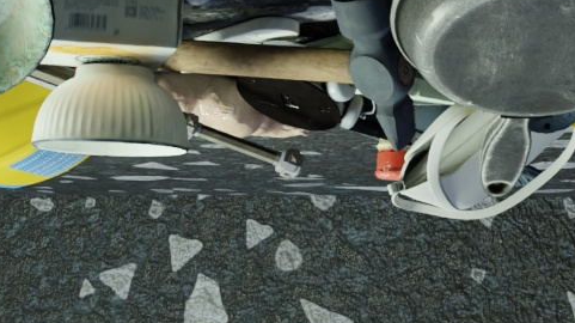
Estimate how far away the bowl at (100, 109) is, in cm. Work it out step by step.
Endpoints: (32, 130), (188, 131)
Actual span ≈ 11.8 cm
Apparent span = √((188 - 32)² + (131 - 130)²) = 156 px
Focal length ≈ 1100 px
Depth = focal length · actual span / apparent span = 1100 · 11.8 / 156 = 83.2 cm
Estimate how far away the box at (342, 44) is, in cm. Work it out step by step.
Endpoints: (321, 39), (450, 105)
Actual span ≈ 13.8 cm
Apparent span = √((450 - 321)² + (105 - 39)²) = 145 px
Depth = focal length · actual span / apparent span = 1100 · 13.8 / 145 = 104.7 cm
